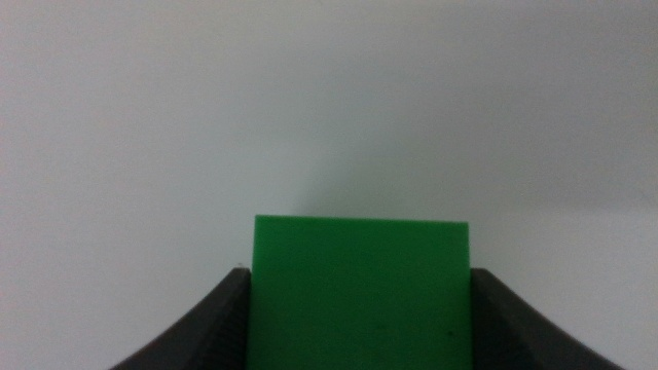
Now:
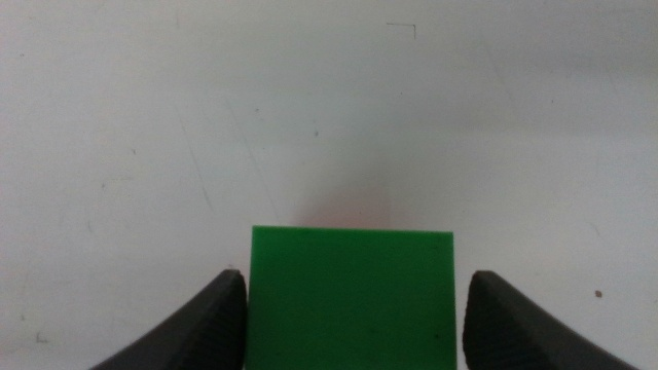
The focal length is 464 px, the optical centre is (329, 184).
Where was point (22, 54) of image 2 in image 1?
out of view
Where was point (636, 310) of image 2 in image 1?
out of view
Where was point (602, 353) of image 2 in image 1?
on the gripper
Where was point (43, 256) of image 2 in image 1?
out of view
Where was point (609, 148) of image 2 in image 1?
out of view
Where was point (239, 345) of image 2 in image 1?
on the gripper
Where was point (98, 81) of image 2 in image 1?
out of view
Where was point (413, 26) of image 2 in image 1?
out of view
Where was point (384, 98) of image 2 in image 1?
out of view
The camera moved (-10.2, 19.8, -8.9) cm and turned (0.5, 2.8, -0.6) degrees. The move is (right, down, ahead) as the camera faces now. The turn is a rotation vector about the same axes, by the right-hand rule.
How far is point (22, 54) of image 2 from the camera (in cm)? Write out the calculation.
Same point in image 1: out of view, so can't triangulate
Depth ~ 20.9 cm
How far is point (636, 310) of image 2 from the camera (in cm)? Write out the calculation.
Same point in image 1: out of view, so can't triangulate
Depth ~ 21.4 cm
